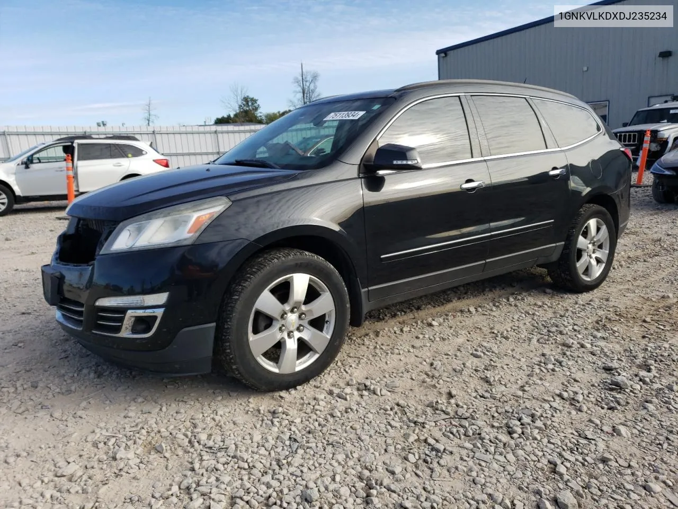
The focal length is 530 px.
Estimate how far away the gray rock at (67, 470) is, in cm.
231.6
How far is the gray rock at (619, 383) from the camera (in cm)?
296.5
